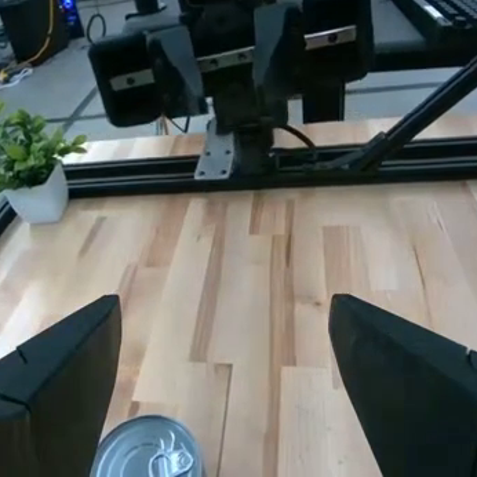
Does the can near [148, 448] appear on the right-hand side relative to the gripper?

no

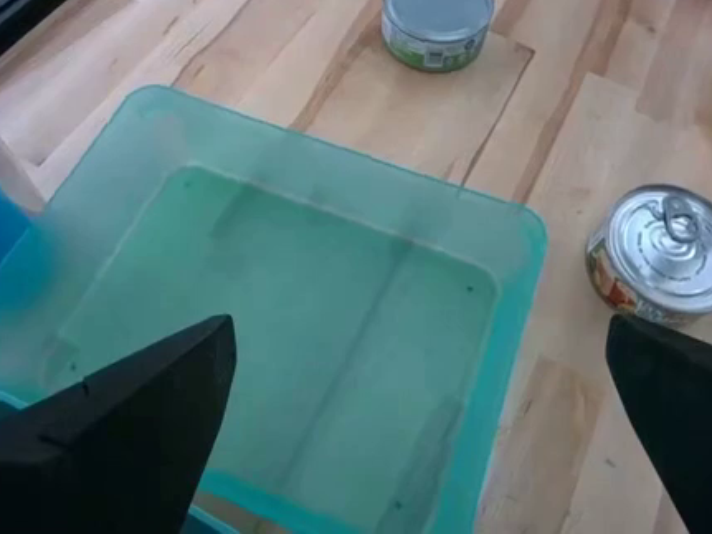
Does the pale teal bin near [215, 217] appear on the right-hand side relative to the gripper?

no

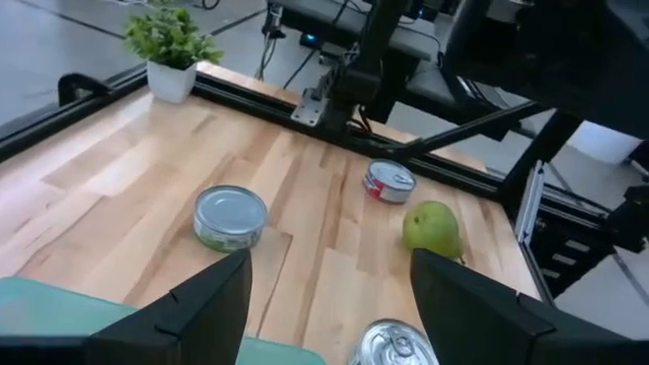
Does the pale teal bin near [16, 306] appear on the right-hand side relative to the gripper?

no

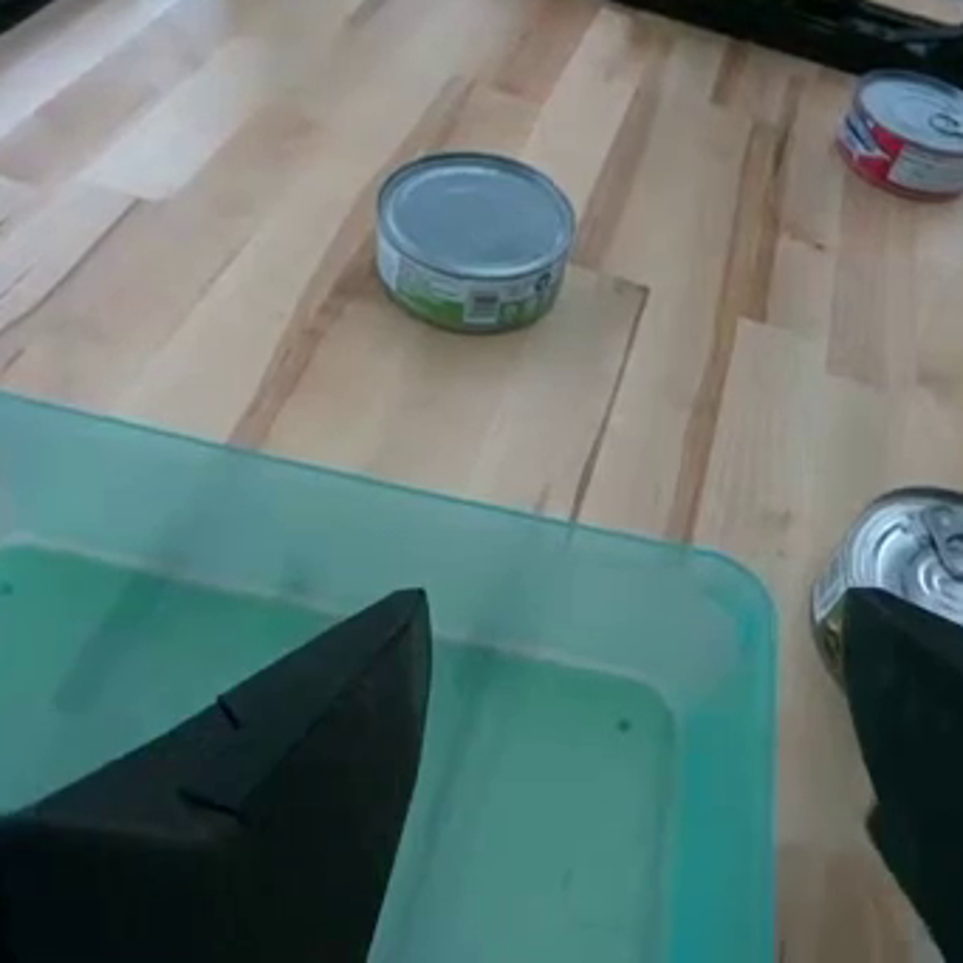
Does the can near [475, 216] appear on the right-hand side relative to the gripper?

no

